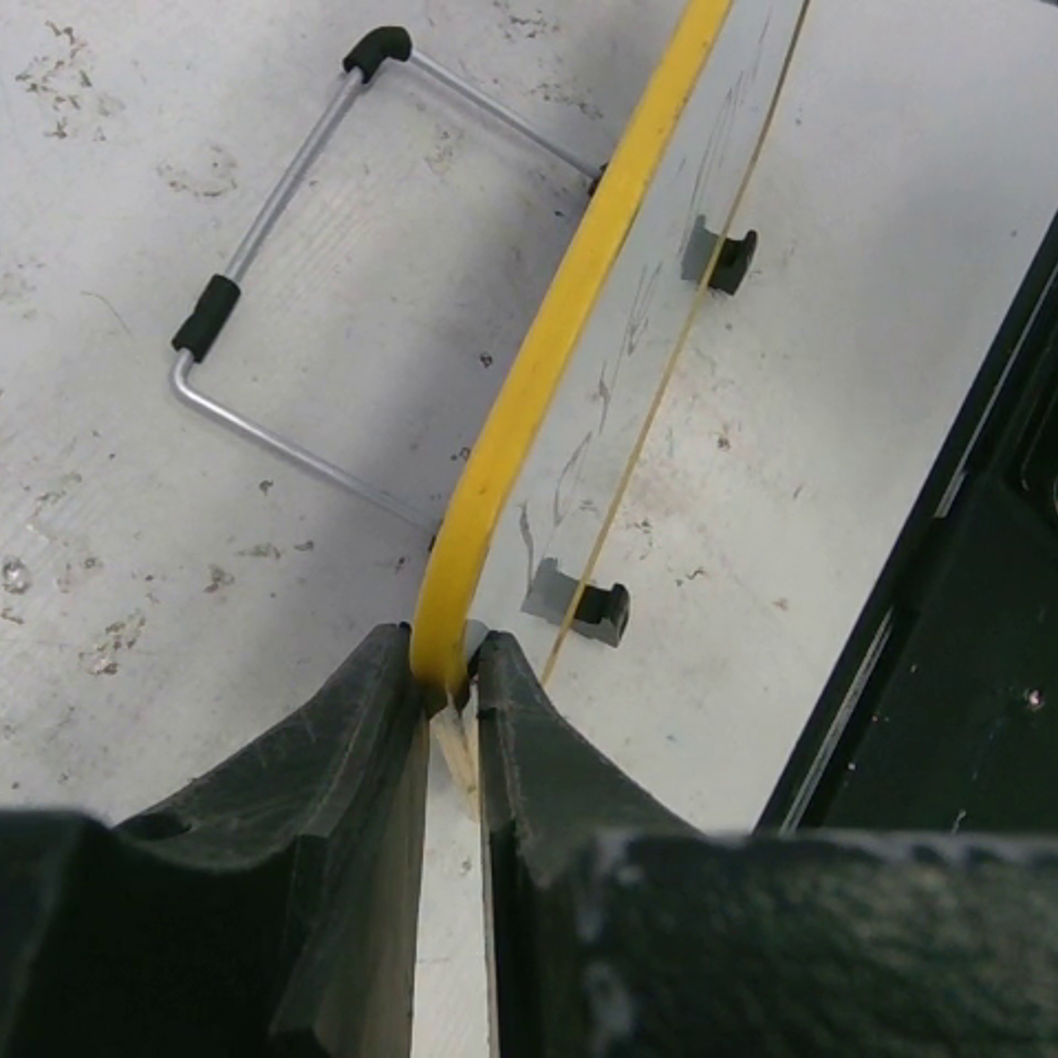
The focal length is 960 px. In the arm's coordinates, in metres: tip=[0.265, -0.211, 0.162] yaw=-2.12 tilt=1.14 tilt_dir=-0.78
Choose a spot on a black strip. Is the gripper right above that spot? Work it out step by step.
Black strip: at (195, 336)
Going straight down, the gripper lands at: (232, 687)
Error right in the image ≈ -0.019 m
Error up in the image ≈ 0.106 m
Image right, in the arm's axes = (cos(yaw), sin(yaw)) = (cos(-2.12), sin(-2.12)) = (-0.522, -0.853)
Image up, in the arm's axes = (-sin(yaw), cos(yaw)) = (0.853, -0.522)
Move = error right * image right + error up * image up = -0.019 * (-0.522, -0.853) + 0.106 * (0.853, -0.522) = (0.100, -0.039) m
Goal = tip + move = (0.265, -0.211) + (0.100, -0.039) = (0.365, -0.250) m
Distance to move = sqrt(0.100^2 + (-0.039)^2) = 0.107 m
Lined up (within 0.02 m)? 0.107 >= 0.02, so no
